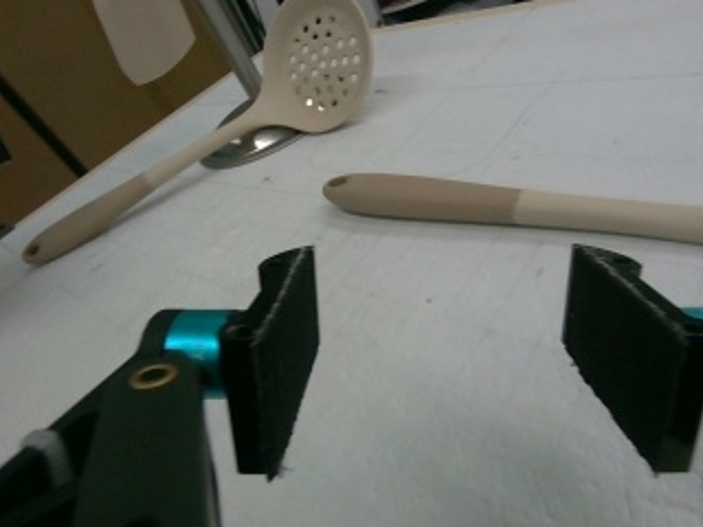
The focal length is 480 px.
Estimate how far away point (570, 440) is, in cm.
13.4
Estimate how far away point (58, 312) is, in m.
0.310
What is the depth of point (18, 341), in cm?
30.2
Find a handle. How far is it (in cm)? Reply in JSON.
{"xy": [84, 225], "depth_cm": 37.0}
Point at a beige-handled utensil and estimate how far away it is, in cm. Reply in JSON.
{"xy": [317, 42], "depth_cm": 35.8}
